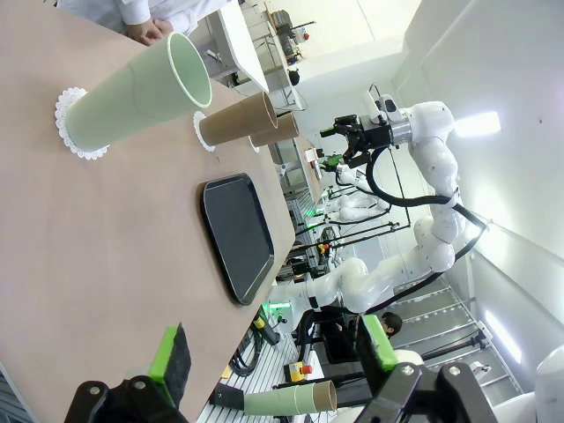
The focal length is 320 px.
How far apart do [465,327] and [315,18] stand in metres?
5.169

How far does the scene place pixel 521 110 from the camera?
200.6cm

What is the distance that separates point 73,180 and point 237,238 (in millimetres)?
475

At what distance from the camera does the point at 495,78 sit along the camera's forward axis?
2.204 metres

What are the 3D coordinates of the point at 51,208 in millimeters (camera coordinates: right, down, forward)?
(-217, -9, 257)

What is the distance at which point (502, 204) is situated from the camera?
2.711m

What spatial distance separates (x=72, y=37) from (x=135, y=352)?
0.406 metres

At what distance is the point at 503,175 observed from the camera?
2583mm

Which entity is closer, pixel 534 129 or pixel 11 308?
pixel 11 308

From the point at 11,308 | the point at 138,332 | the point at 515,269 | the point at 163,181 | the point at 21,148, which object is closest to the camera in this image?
the point at 11,308

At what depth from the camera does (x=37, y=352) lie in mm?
196

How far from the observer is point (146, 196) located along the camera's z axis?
431 mm

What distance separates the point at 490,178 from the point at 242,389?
3242 mm

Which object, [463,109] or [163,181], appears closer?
[163,181]

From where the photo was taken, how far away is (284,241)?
1229 millimetres

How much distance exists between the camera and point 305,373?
123.6 centimetres

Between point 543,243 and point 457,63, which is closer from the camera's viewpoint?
point 543,243

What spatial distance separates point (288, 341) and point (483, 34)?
2952mm

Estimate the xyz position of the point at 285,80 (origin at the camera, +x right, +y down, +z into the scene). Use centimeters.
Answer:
(13.5, -198.0, 433.0)

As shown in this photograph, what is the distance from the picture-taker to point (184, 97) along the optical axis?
26.9 cm

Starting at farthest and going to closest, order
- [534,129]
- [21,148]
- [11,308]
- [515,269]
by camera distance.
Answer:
[515,269]
[534,129]
[21,148]
[11,308]

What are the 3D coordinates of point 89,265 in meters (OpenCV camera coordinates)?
(-0.193, 0.050, 0.291)

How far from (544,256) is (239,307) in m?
2.906
